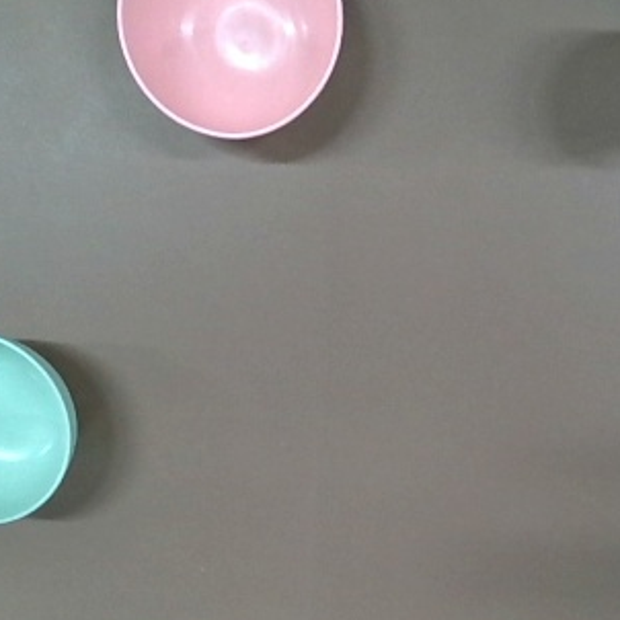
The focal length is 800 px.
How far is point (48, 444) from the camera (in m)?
0.581
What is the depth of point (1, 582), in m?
0.616
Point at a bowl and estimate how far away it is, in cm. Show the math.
Location: (230, 3)
Endpoints: (120, 29), (341, 29)
Apparent size = 341 - 120 = 221 px
True size ≈ 13.4 cm
Depth = focal length · true size / apparent size = 800 · 13.4 / 221 = 48.5 cm
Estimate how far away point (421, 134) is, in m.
0.530
